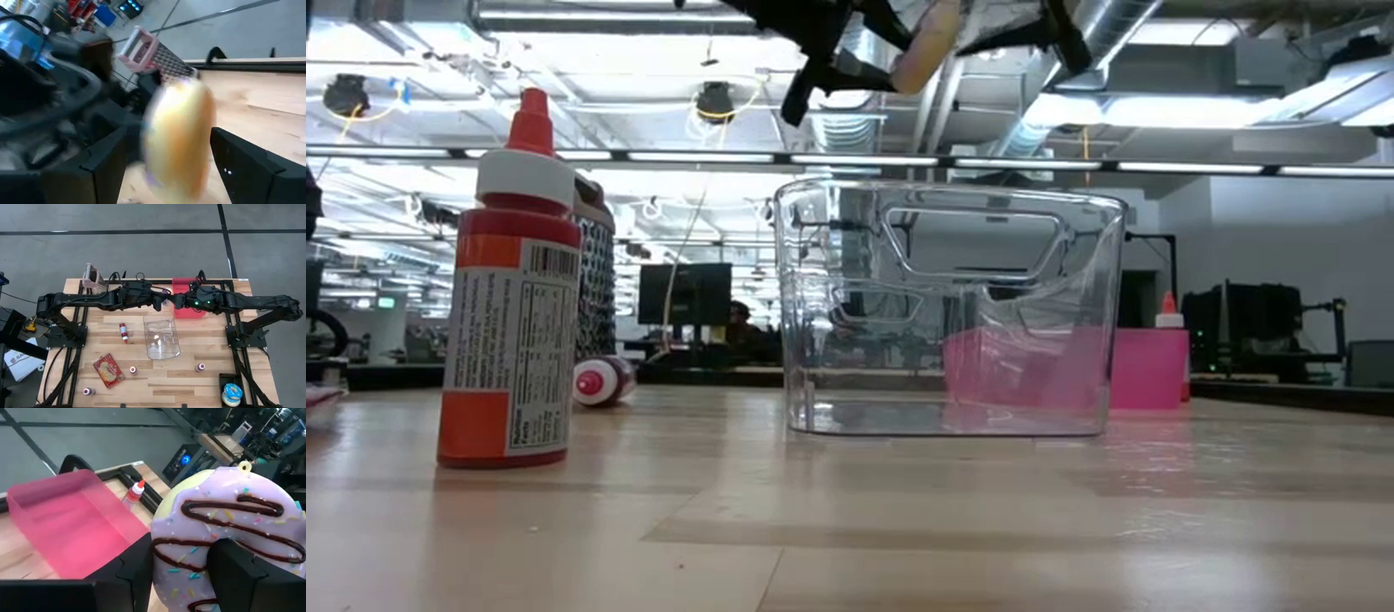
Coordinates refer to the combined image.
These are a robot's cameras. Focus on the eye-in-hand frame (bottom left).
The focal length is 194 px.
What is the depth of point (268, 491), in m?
0.08
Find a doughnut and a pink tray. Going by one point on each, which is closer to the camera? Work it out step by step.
Doughnut: at (234, 531), depth ~ 8.8 cm
Pink tray: at (73, 528), depth ~ 41.2 cm
Comparison: 8.8 < 41.2
Closer: doughnut
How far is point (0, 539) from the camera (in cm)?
32.3
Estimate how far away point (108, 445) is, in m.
2.46
